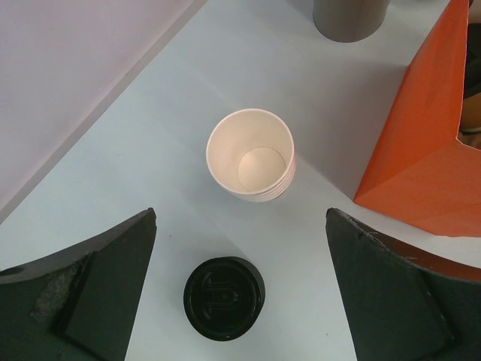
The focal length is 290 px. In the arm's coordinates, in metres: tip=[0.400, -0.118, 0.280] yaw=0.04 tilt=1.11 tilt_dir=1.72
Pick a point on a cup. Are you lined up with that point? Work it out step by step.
Cup: at (249, 152)
Where the gripper would land, going straight down: (285, 236)
Gap right in the picture ≈ -0.036 m
Gap up in the picture ≈ 0.106 m
Picture right, in the arm's axes = (cos(yaw), sin(yaw)) = (cos(0.04), sin(0.04)) = (0.999, 0.040)
Picture up, in the arm's axes = (-sin(yaw), cos(yaw)) = (-0.040, 0.999)
Move = gap right × picture right + gap up × picture up = -0.036 × (0.999, 0.040) + 0.106 × (-0.040, 0.999) = (-0.040, 0.104) m
New position = tip + move = (0.400, -0.118) + (-0.040, 0.104) = (0.360, -0.014) m
Distance to move = √((-0.040)² + 0.104²) = 0.111 m
Lined up (within 0.02 m)? 0.111 ≥ 0.02, so no
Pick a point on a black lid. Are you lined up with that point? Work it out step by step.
Black lid: at (224, 293)
Where the gripper would land, going straight down: (285, 236)
Gap right in the picture ≈ -0.068 m
Gap up in the picture ≈ -0.067 m
Picture right, in the arm's axes = (cos(yaw), sin(yaw)) = (cos(0.04), sin(0.04)) = (0.999, 0.040)
Picture up, in the arm's axes = (-sin(yaw), cos(yaw)) = (-0.040, 0.999)
Move = gap right × picture right + gap up × picture up = -0.068 × (0.999, 0.040) + (-0.067) × (-0.040, 0.999) = (-0.065, -0.070) m
New position = tip + move = (0.400, -0.118) + (-0.065, -0.070) = (0.335, -0.188) m
Distance to move = √((-0.065)² + (-0.070)²) = 0.096 m
Lined up (within 0.02 m)? 0.096 ≥ 0.02, so no
